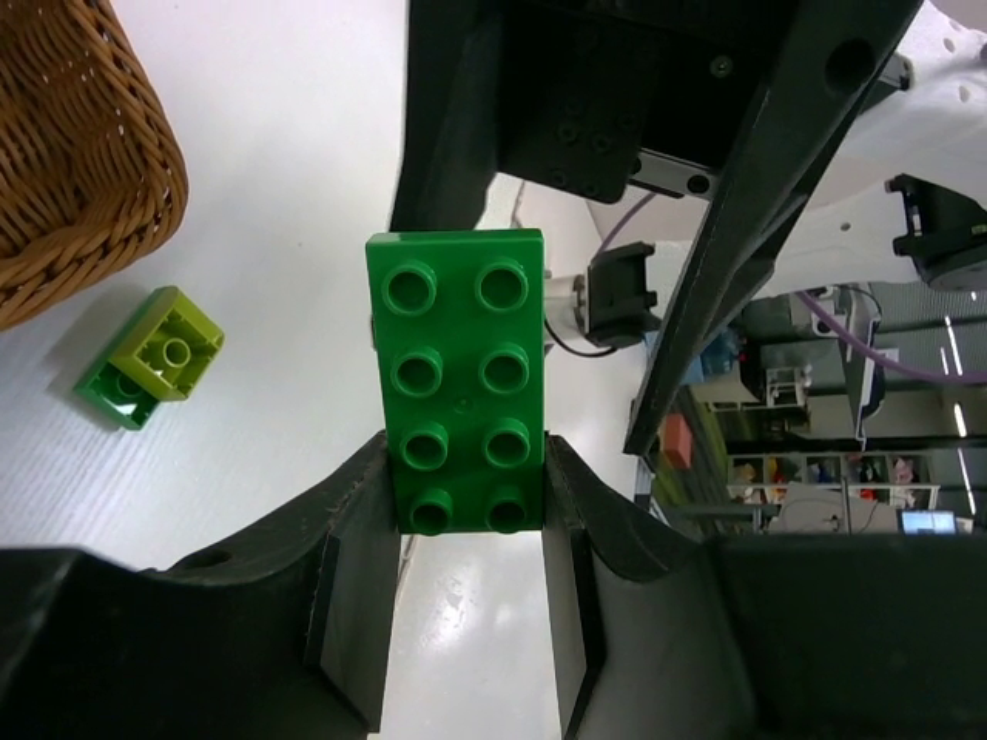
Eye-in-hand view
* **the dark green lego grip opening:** 3 cm
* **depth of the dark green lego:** 11 cm
